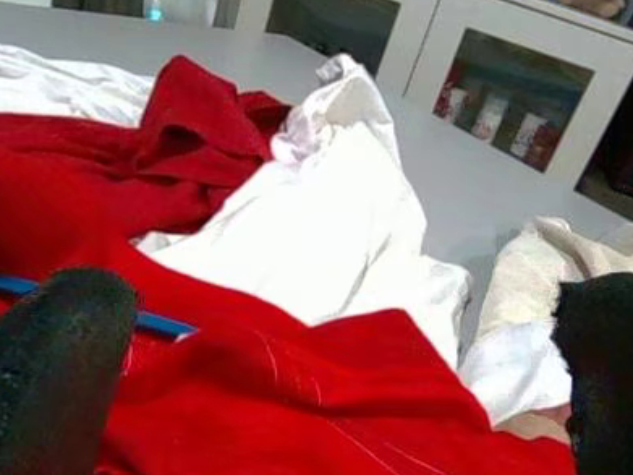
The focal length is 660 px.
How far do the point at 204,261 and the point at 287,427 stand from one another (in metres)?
0.17

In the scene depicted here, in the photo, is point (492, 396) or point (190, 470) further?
point (492, 396)

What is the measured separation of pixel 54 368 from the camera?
0.07m

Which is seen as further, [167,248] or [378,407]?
[167,248]

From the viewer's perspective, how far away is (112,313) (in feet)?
0.30

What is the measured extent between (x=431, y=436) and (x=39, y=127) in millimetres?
373

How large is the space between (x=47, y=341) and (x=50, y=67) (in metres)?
0.68

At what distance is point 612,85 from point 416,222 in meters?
0.96

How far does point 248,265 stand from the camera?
405mm

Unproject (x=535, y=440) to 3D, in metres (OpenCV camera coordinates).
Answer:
(0.092, 0.085, 0.279)

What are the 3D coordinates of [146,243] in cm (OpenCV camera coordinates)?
(-10.2, 0.4, 39.2)

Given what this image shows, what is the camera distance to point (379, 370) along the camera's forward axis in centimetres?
27.8

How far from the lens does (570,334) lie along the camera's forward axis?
3.97 inches

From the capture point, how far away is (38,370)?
6.9cm

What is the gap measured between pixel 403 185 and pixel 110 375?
18.76 inches

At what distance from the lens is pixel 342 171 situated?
531 mm

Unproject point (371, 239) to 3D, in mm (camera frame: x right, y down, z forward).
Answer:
(40, 1, 488)

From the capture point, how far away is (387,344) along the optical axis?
30.8 cm

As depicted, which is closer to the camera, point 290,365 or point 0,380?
point 0,380

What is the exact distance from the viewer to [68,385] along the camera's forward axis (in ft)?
0.24

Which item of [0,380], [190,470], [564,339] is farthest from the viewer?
[190,470]

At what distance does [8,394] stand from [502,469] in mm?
221

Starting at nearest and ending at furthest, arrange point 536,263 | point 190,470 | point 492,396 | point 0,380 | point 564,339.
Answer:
point 0,380
point 564,339
point 190,470
point 492,396
point 536,263
